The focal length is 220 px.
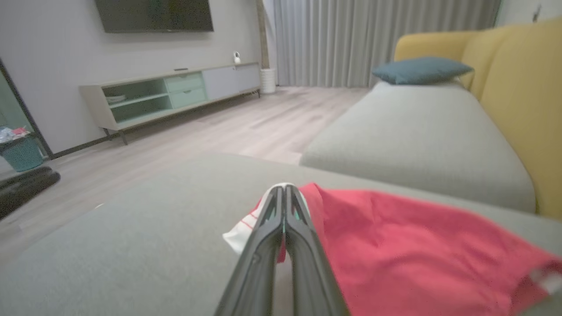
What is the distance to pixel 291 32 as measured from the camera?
141.23 inches

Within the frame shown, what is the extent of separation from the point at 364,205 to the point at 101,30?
8.428ft

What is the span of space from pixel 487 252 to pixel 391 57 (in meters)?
3.61

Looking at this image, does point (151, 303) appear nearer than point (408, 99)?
Yes

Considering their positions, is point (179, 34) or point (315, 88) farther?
point (315, 88)

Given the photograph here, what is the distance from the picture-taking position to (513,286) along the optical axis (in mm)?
179

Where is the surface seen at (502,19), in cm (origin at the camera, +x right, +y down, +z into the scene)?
(223.9, -158.7, 202.6)

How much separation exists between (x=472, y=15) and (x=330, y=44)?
1776 millimetres

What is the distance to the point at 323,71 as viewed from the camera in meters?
3.61

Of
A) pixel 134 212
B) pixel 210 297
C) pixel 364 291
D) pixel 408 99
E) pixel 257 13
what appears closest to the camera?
pixel 364 291

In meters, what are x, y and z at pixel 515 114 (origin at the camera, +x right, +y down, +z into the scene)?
(0.754, -0.196, 0.658)

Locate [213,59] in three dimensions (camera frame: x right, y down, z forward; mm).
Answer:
(-892, -1527, 2804)

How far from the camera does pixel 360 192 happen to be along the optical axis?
0.26 metres

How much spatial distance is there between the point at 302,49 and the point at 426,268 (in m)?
4.10

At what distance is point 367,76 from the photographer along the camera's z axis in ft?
10.86

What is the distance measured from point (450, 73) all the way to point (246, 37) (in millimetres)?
2835

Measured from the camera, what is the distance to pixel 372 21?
2.96m

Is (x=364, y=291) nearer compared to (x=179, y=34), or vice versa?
(x=364, y=291)

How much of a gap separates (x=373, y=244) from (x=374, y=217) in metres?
0.04

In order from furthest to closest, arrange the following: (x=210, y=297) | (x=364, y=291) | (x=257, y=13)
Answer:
(x=257, y=13)
(x=210, y=297)
(x=364, y=291)

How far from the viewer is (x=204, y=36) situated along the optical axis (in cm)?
262.7

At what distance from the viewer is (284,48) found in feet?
12.37

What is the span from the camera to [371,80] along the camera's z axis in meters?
3.31
